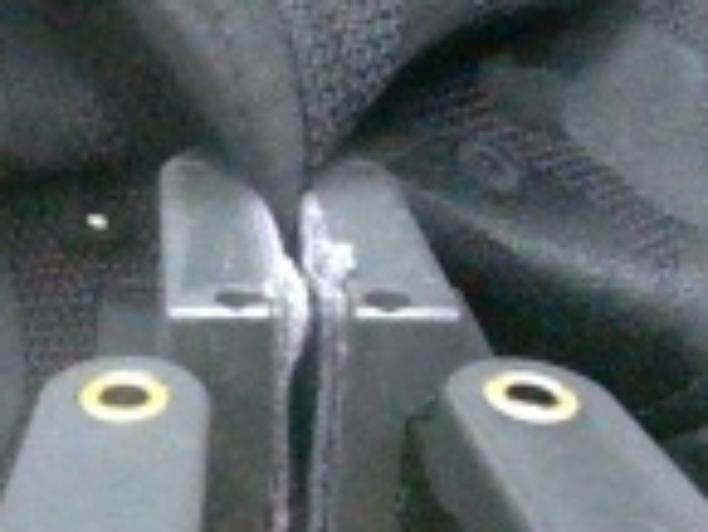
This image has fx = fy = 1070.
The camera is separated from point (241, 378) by 8.2 centimeters.
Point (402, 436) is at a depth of 8.5 centimeters.
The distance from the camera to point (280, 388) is 8.4 centimeters.
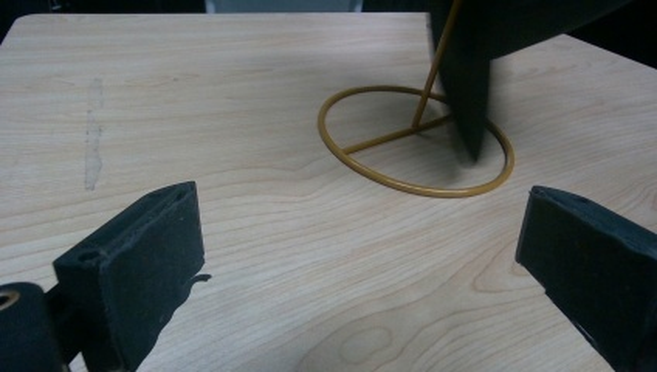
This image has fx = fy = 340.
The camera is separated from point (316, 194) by 21.3 centimeters.
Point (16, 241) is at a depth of 16.5 centimeters.
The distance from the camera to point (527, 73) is 42.6 centimeters.
